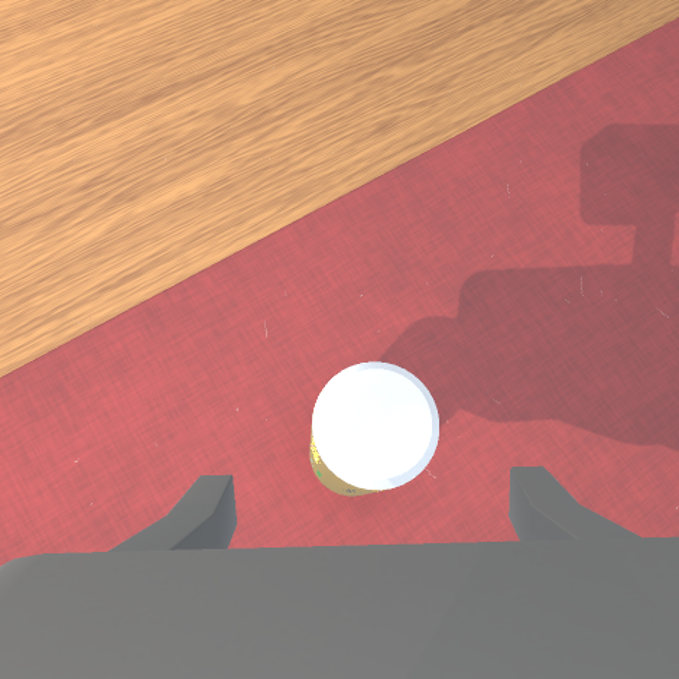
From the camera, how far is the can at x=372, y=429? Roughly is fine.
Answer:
23 cm
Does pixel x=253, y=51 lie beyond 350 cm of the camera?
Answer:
no
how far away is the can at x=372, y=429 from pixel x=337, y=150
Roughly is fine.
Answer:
126 cm
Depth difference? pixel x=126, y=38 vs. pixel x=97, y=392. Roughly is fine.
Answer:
108 cm
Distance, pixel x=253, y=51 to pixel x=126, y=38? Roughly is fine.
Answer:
31 cm
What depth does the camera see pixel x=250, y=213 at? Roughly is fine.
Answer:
133 cm
